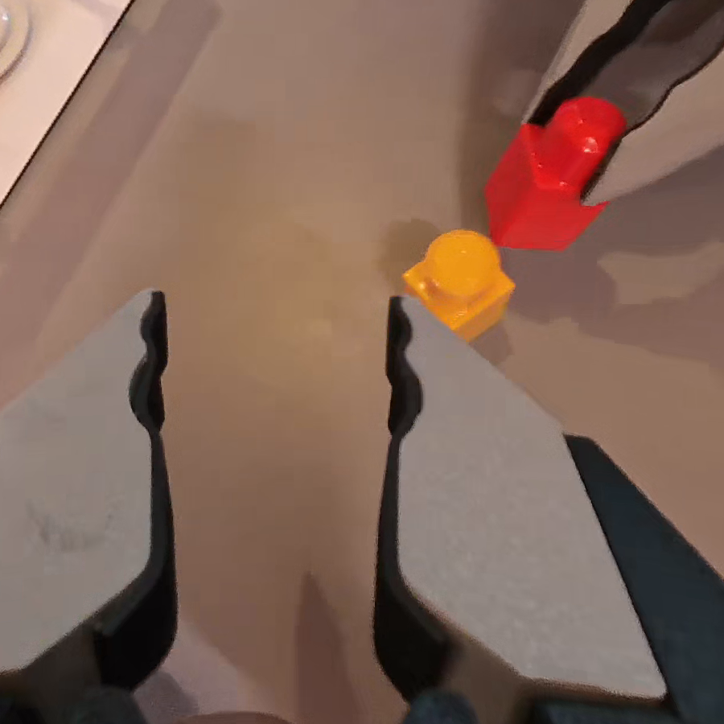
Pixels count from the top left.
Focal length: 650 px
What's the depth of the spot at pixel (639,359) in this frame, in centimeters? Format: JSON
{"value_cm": 29.0}
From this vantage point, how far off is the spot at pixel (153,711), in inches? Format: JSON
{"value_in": 10.1}
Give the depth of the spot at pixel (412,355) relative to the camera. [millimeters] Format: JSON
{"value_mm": 111}
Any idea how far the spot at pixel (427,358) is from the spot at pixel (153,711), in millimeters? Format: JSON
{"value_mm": 225}
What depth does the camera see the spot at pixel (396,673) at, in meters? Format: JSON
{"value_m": 0.079}
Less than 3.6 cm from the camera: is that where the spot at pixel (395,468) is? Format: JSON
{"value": false}
